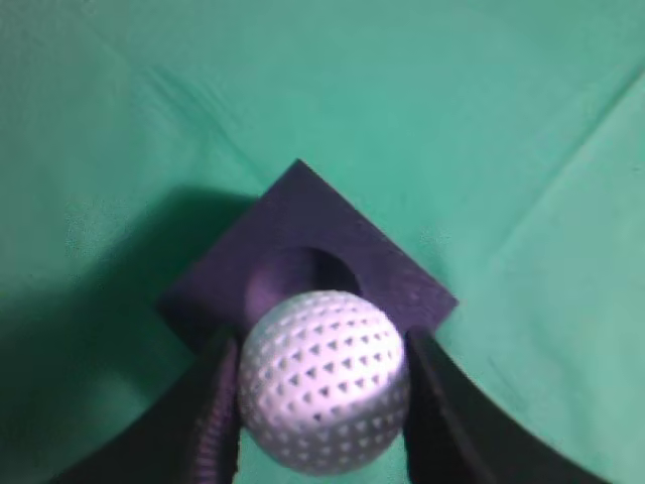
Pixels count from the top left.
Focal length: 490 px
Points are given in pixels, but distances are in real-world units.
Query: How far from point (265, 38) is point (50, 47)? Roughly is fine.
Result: Roughly 14 cm
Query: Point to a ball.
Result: (323, 378)
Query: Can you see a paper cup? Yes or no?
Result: No
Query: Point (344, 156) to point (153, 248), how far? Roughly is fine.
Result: Roughly 12 cm
